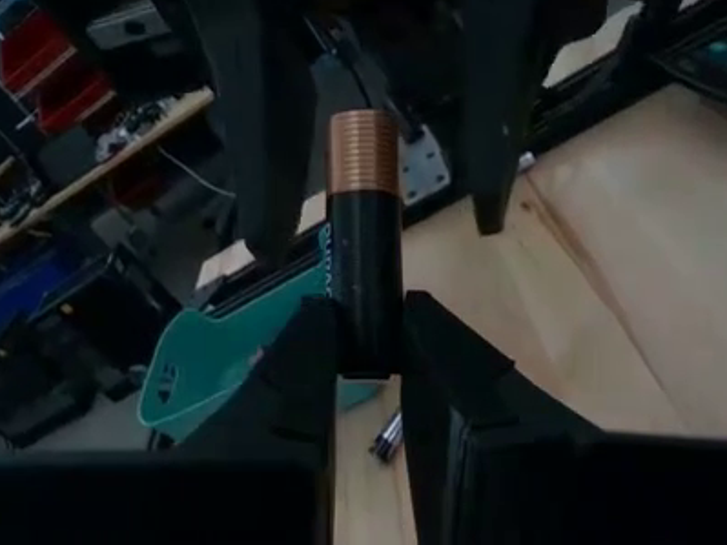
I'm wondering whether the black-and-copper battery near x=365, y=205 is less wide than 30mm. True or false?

True

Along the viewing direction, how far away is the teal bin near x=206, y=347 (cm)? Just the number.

56.6

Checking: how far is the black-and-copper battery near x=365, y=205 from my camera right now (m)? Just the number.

0.106

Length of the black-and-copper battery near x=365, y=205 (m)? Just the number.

0.050

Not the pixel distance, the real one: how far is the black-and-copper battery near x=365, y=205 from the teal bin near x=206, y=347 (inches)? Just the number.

19.1

